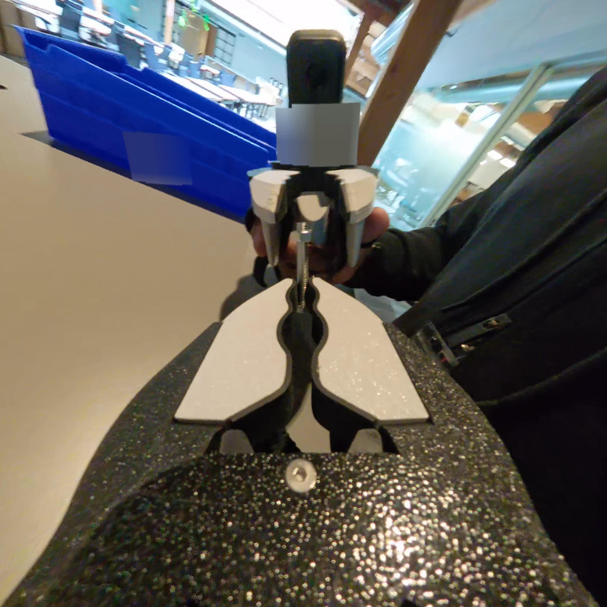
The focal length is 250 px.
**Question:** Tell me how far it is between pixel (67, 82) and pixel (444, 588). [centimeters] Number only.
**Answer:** 48.7

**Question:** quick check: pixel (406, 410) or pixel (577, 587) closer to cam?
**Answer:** pixel (577, 587)

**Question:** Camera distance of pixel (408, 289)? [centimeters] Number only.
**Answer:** 36.0

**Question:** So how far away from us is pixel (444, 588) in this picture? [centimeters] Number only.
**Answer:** 3.8

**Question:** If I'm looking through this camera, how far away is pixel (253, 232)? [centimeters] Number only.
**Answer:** 22.1

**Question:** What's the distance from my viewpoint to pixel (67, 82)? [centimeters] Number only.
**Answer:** 29.2

